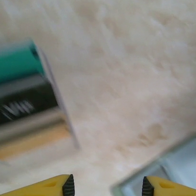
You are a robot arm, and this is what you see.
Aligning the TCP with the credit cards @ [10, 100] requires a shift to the left.
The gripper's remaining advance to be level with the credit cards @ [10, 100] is 0.10 m.
